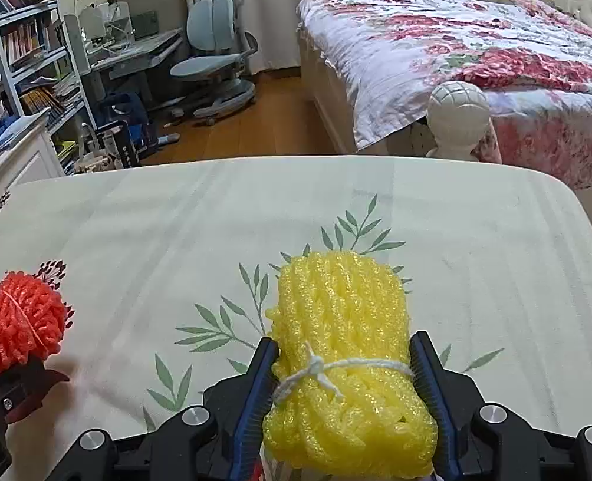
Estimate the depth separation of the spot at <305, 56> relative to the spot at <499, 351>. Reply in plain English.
In this image, the spot at <305, 56> is behind the spot at <499, 351> by roughly 172.2 cm.
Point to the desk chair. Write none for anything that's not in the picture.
<214, 56>
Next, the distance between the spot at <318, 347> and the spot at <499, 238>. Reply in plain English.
A straight line from the spot at <318, 347> to the spot at <499, 238> would be 18.1 cm long.
